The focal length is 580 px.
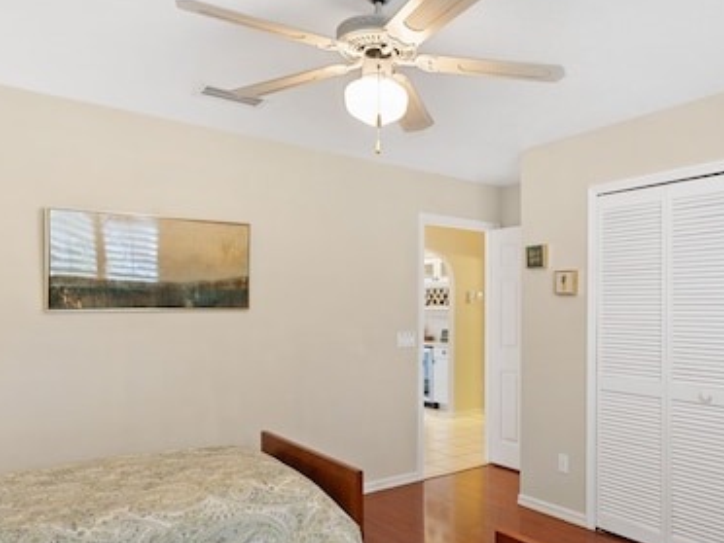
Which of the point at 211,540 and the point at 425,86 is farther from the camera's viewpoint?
the point at 425,86

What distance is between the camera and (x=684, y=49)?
243 cm

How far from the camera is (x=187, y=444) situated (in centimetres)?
366

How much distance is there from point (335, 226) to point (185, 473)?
2.17 meters

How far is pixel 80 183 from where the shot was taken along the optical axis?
138 inches

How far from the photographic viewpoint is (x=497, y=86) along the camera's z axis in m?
3.00

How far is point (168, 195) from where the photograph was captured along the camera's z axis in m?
3.75

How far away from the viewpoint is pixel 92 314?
3.48m

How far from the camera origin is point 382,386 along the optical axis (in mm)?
4427

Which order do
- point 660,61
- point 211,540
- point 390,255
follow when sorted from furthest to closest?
point 390,255 > point 660,61 > point 211,540

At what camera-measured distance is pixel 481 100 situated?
3.19 meters

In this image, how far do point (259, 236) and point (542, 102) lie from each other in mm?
1983

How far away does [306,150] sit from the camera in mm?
4253

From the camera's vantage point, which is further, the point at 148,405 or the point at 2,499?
the point at 148,405

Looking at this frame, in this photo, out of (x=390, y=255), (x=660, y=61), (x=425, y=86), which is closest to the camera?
(x=660, y=61)

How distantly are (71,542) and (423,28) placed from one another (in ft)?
6.52

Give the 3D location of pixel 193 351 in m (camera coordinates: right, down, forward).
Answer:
(-1.00, 0.50, 3.74)

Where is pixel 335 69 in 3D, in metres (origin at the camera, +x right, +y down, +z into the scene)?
(-0.08, -0.73, 2.22)

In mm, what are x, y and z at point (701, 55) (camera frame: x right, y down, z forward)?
(1513, -963, 2470)

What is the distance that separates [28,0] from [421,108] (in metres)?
1.50

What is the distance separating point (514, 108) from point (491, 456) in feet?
10.1

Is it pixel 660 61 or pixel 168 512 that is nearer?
pixel 168 512

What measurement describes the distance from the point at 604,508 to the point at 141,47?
3455 millimetres
